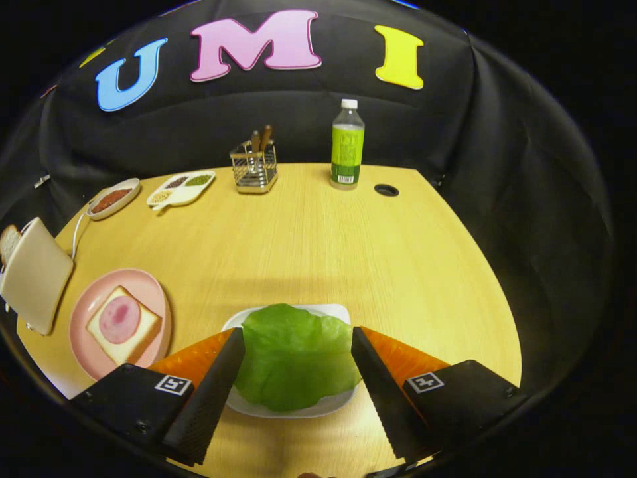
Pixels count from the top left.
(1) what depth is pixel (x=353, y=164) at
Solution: about 41.8 centimeters
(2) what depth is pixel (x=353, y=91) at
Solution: about 49.3 centimeters
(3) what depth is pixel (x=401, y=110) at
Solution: about 54.7 centimeters
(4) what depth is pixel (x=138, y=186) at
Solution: about 47.5 centimeters
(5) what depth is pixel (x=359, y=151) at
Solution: about 40.3 centimeters
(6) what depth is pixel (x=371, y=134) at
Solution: about 62.1 centimeters
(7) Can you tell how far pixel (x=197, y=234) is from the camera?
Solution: about 34.1 centimeters
